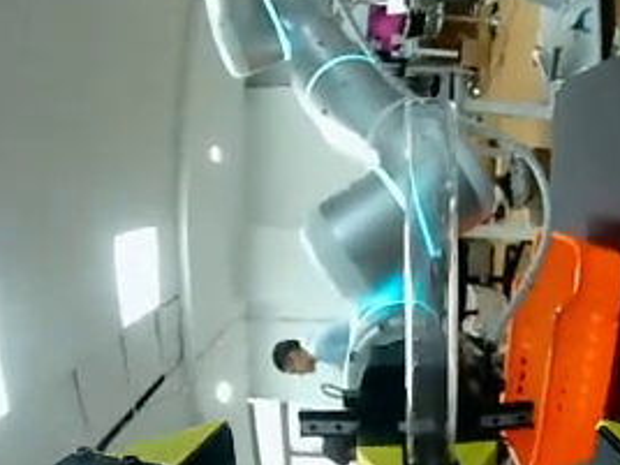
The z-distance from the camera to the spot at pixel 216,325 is 4.69 m.
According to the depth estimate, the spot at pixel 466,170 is 0.41 m from the camera.
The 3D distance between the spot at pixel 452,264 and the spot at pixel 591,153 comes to 0.49 m.
